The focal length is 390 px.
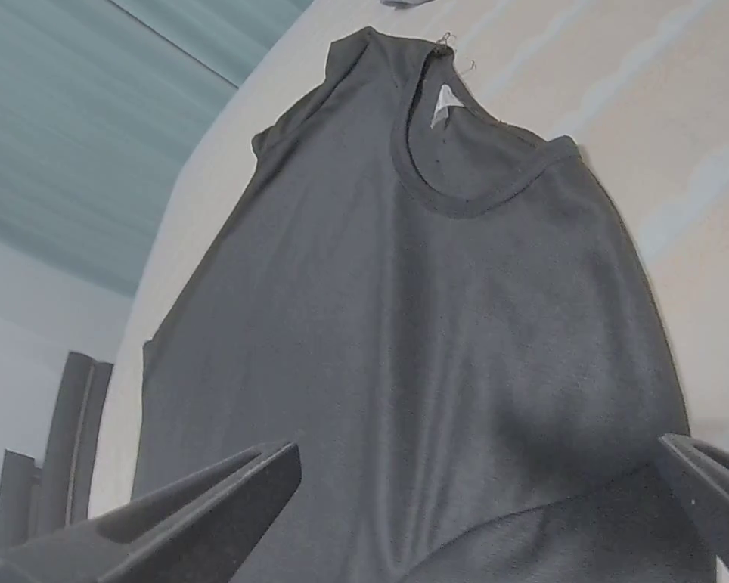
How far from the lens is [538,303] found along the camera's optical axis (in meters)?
0.141

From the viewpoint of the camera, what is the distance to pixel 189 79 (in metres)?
1.521

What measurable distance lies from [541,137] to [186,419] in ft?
1.348

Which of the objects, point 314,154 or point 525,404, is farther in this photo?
point 314,154

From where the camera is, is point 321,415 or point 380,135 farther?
point 380,135

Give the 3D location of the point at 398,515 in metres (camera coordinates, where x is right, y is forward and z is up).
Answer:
(0.011, 0.153, -0.093)

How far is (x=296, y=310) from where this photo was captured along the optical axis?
28.4cm

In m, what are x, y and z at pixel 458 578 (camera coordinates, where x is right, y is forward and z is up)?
(0.028, 0.123, -0.105)

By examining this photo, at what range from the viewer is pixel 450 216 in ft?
0.648

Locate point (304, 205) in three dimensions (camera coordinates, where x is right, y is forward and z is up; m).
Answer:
(-0.053, 0.340, 0.073)

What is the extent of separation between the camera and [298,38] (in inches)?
33.74

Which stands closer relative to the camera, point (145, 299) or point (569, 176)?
point (569, 176)

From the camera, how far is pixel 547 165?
0.154 meters

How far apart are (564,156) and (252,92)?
1.021 metres

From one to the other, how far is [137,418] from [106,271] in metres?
2.193

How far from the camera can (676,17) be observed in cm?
12.4

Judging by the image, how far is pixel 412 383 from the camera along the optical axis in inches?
6.89

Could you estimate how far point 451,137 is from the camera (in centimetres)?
21.6

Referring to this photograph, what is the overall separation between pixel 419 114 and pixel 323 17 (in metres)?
0.693

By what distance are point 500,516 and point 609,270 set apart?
0.313ft

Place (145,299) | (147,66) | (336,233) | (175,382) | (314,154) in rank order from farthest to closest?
(147,66) > (145,299) > (175,382) > (314,154) > (336,233)

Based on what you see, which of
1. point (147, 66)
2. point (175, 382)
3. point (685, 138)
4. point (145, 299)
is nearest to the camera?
point (685, 138)

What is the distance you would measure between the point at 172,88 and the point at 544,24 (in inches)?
70.43
